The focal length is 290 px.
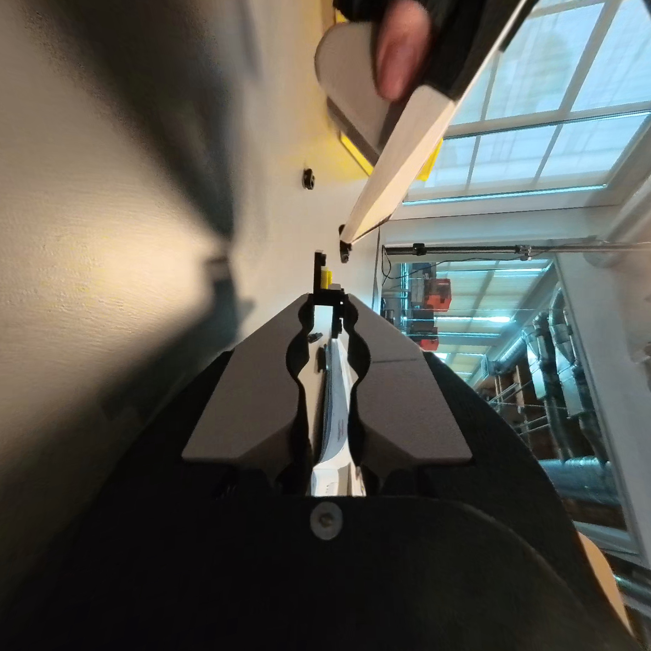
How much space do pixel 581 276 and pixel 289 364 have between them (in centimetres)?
392.9

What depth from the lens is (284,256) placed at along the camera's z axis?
177 millimetres

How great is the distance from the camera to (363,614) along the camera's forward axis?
1.60 inches

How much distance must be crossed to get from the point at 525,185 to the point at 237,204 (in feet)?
13.008

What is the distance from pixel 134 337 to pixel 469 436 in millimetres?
92

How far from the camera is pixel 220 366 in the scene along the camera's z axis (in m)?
0.090

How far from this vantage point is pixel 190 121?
9.8 cm

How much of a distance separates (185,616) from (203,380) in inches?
2.11

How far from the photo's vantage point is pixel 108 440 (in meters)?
0.075

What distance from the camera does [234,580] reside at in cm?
4.4

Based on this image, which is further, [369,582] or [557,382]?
[557,382]

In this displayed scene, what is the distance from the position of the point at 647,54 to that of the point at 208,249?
365.9cm

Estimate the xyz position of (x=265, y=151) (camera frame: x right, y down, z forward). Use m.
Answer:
(-0.032, -0.091, 0.148)

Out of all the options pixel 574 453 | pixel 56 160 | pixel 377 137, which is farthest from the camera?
pixel 574 453

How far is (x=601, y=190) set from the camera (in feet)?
9.514

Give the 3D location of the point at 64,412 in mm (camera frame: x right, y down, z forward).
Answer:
(-58, 19, 65)

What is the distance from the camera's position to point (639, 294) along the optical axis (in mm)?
2667

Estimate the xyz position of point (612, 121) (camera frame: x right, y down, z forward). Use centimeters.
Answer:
(250.8, -179.2, 242.8)

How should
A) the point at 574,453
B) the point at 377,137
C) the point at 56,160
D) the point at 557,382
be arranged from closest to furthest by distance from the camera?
the point at 56,160, the point at 377,137, the point at 574,453, the point at 557,382

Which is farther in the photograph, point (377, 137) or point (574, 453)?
point (574, 453)

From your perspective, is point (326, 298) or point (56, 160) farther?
point (326, 298)

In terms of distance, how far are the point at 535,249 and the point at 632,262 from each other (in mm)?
3147

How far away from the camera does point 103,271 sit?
0.237ft
